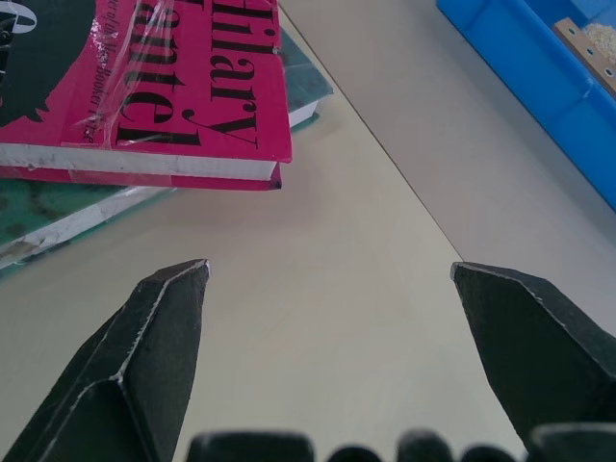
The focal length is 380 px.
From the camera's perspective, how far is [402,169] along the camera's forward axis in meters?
0.29

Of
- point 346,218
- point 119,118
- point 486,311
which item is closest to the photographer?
point 486,311

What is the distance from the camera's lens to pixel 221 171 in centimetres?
19.1

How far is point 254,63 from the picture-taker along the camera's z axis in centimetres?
21.4

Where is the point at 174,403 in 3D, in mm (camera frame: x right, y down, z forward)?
(-25, 34, 74)

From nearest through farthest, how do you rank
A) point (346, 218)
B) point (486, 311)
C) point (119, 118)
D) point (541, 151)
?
point (486, 311) → point (119, 118) → point (346, 218) → point (541, 151)

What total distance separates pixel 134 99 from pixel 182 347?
0.14 meters

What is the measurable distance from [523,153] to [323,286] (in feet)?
0.79

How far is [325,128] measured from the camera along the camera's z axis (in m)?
0.28

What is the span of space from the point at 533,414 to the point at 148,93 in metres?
0.19

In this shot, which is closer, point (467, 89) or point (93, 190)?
point (93, 190)

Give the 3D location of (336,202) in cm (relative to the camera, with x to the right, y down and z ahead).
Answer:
(2.3, -1.9, 26.0)

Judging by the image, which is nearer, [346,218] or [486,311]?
[486,311]

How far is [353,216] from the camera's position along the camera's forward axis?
0.857 ft

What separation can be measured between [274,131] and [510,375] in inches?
6.08

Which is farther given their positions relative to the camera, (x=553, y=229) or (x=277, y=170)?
(x=553, y=229)

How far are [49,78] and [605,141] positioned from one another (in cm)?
39.2

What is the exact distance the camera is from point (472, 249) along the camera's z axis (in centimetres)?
28.2

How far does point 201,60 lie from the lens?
20.3 centimetres

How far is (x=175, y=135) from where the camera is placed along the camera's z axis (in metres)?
0.18

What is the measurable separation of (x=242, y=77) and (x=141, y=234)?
104 mm

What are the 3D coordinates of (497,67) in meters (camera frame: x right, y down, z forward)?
(0.188, -0.158, 0.364)

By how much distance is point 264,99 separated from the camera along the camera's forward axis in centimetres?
20.3
